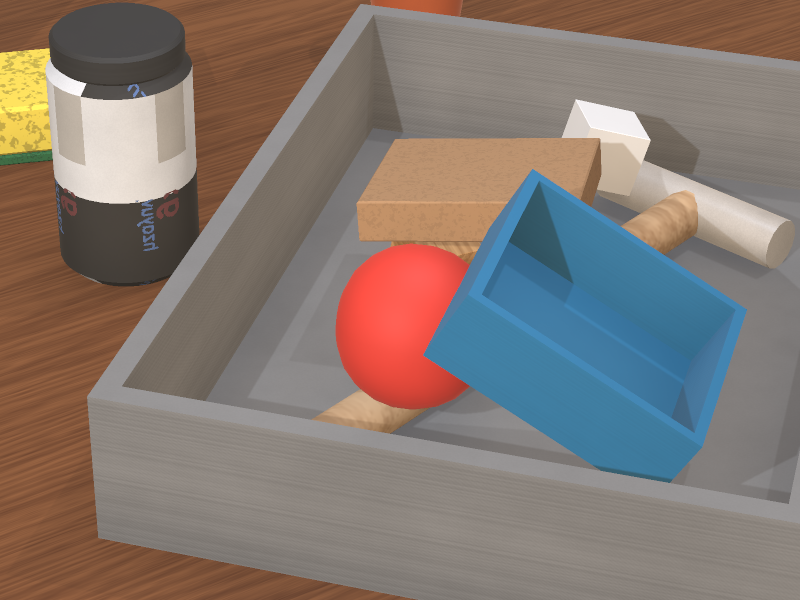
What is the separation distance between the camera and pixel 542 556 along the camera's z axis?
879 millimetres

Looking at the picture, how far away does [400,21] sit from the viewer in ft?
3.975

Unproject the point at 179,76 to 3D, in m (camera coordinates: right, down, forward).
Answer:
(-0.108, -0.110, 1.065)

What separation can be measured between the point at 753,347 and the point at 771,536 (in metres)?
0.236

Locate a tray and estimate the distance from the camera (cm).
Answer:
(598,322), 97.0 cm

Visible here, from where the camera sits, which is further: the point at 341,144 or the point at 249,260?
the point at 341,144

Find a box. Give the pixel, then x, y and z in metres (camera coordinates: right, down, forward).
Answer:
(466, 184), at (0.032, -0.055, 1.038)

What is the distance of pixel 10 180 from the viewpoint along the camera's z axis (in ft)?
3.944

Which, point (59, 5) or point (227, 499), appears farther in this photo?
point (59, 5)

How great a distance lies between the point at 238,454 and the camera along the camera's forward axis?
89.5 cm

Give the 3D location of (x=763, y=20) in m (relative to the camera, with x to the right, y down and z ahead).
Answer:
(0.232, -0.179, 1.388)

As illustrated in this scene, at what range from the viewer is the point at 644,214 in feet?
3.691

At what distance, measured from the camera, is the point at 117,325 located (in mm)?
1081

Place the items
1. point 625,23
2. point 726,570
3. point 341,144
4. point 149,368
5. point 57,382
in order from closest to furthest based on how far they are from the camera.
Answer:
1. point 726,570
2. point 149,368
3. point 57,382
4. point 341,144
5. point 625,23

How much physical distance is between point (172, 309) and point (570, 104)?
33.9cm

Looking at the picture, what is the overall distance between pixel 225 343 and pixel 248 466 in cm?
15.2

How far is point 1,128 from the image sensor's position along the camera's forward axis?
120.3 cm

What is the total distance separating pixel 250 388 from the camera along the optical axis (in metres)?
1.032

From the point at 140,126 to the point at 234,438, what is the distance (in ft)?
0.743
